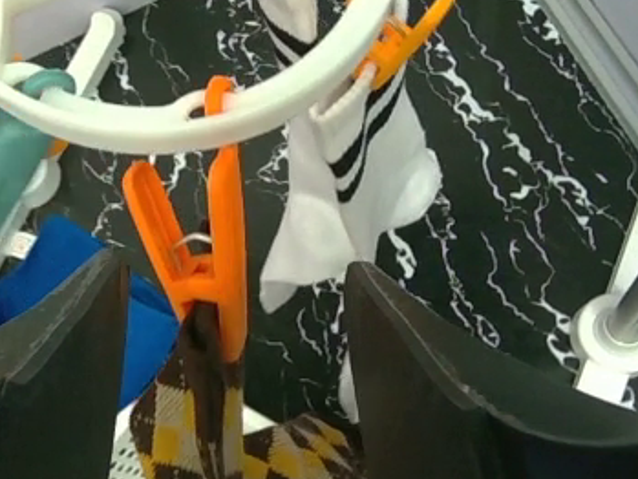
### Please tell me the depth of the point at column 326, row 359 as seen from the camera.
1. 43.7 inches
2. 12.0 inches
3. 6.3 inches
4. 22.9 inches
4

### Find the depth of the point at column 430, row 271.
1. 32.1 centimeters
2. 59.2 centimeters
2

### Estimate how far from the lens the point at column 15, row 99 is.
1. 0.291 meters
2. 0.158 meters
2

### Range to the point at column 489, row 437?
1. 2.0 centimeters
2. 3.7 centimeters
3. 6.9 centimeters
3

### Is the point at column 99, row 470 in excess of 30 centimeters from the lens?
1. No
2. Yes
1

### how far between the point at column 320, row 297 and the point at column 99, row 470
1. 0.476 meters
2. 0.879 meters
1

